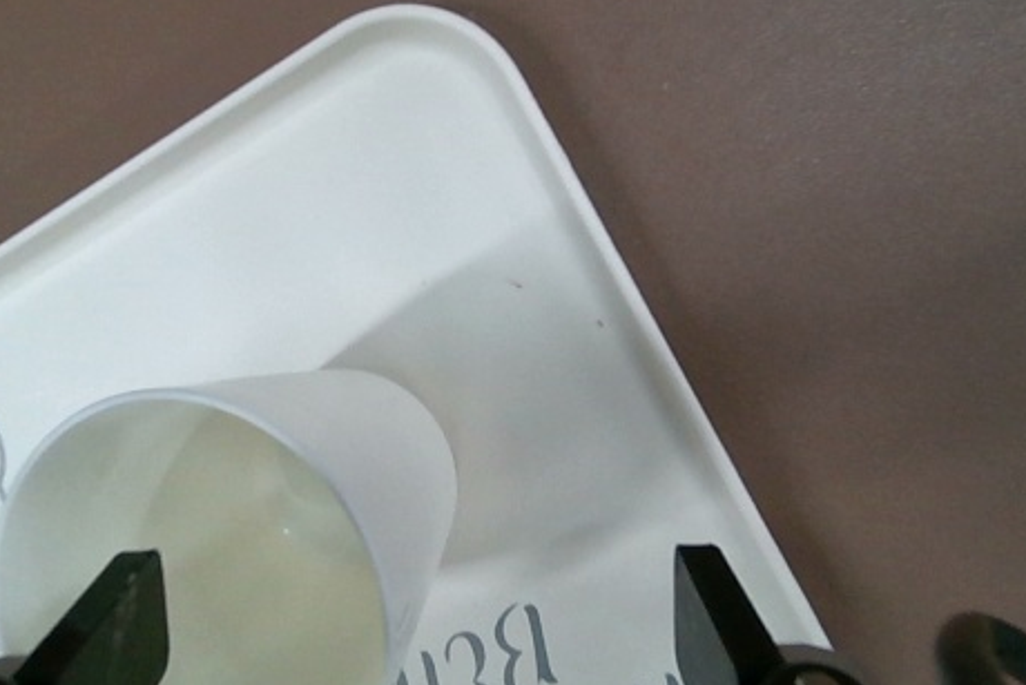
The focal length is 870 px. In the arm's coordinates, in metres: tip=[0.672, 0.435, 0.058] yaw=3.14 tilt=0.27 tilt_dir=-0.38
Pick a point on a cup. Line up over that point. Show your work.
Cup: at (295, 494)
Going straight down, the gripper lands at: (419, 561)
Error right in the image ≈ -0.047 m
Error up in the image ≈ -0.004 m
Image right, in the arm's axes = (cos(yaw), sin(yaw)) = (cos(3.14), sin(3.14)) = (-1.000, 0.002)
Image up, in the arm's axes = (-sin(yaw), cos(yaw)) = (-0.002, -1.000)
Move = error right · image right + error up · image up = -0.047 · (-1.000, 0.002) + (-0.004) · (-0.002, -1.000) = (0.047, 0.004) m
Goal = tip + move = (0.672, 0.435) + (0.047, 0.004) = (0.719, 0.439) m
Length of the move = √(0.047² + 0.004²) = 0.047 m
Lined up to begin with (within 0.02 m)? 0.047 ≥ 0.02, so no
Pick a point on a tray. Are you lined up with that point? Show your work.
Tray: at (378, 210)
Going straight down, the gripper lands at: (419, 561)
Error right in the image ≈ -0.027 m
Error up in the image ≈ 0.068 m
Image right, in the arm's axes = (cos(yaw), sin(yaw)) = (cos(3.14), sin(3.14)) = (-1.000, 0.002)
Image up, in the arm's axes = (-sin(yaw), cos(yaw)) = (-0.002, -1.000)
Move = error right · image right + error up · image up = -0.027 · (-1.000, 0.002) + 0.068 · (-0.002, -1.000) = (0.027, -0.068) m
Goal = tip + move = (0.672, 0.435) + (0.027, -0.068) = (0.699, 0.367) m
Length of the move = √(0.027² + (-0.068)²) = 0.073 m
Lined up (within 0.02 m)? 0.073 ≥ 0.02, so no
